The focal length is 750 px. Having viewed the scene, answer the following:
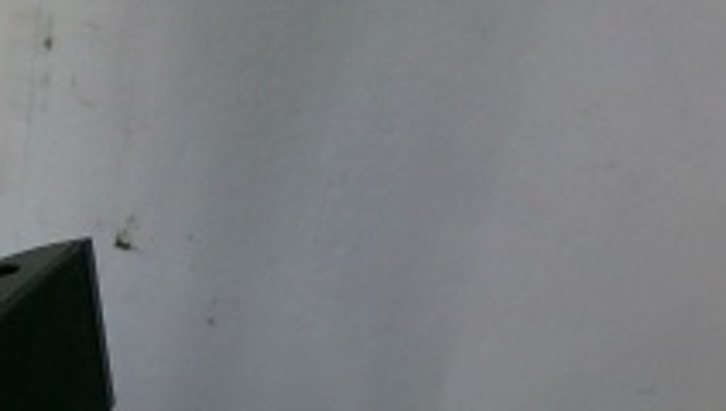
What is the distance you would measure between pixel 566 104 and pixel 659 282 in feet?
0.234

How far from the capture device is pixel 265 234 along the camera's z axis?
27.1cm

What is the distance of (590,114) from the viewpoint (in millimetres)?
258

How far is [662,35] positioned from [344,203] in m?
0.124

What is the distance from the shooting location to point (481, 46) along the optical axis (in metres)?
0.260

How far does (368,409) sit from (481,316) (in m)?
0.054

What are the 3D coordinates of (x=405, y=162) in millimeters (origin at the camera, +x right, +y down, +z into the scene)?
(15, -15, 265)

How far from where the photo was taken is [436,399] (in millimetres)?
268

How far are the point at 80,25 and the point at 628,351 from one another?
0.748 feet

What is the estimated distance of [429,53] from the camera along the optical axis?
0.262 meters

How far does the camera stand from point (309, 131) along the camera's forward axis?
0.267m

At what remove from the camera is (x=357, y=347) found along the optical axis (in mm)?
270

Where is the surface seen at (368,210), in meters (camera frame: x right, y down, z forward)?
(0.002, 0.002, 0.267)

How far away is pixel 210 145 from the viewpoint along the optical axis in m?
0.271

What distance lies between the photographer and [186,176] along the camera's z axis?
0.272 meters

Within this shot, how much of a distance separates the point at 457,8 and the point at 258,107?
7.8 centimetres

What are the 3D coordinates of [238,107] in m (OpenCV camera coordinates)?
(-0.044, -0.034, 0.269)

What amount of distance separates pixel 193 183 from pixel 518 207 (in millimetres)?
117
